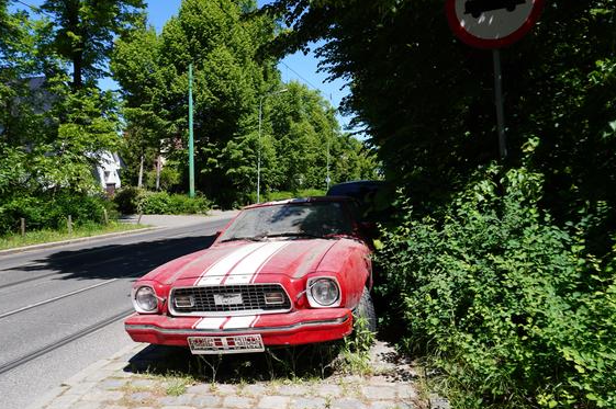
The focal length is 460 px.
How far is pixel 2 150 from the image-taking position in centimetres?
1824

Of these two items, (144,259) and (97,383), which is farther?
(144,259)

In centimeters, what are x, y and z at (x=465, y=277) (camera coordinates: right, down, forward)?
(114, 54, 336)

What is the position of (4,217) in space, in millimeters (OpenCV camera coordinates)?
(-11342, 496, 17183)

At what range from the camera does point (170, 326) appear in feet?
11.8

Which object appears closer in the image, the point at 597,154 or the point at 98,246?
the point at 597,154

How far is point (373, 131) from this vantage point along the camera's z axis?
5804 millimetres

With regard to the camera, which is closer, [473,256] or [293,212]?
[473,256]

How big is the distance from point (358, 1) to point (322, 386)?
3.65 m

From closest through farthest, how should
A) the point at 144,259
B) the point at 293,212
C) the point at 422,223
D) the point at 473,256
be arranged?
the point at 473,256
the point at 422,223
the point at 293,212
the point at 144,259

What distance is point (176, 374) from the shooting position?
3881 millimetres

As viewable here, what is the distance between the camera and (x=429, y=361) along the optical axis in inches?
143

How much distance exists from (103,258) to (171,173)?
40622mm

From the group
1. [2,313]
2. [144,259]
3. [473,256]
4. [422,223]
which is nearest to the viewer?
[473,256]

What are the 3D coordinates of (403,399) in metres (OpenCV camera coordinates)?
(0.67, 1.37, 3.22)

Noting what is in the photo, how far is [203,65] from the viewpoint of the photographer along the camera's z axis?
35.0m

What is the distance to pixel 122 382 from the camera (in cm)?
379

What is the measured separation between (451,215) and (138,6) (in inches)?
963

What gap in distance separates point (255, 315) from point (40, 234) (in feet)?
57.3

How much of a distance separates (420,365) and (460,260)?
36.1 inches

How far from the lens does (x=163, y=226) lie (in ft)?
78.5

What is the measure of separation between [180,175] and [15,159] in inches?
919

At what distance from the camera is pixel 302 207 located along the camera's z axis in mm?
5520
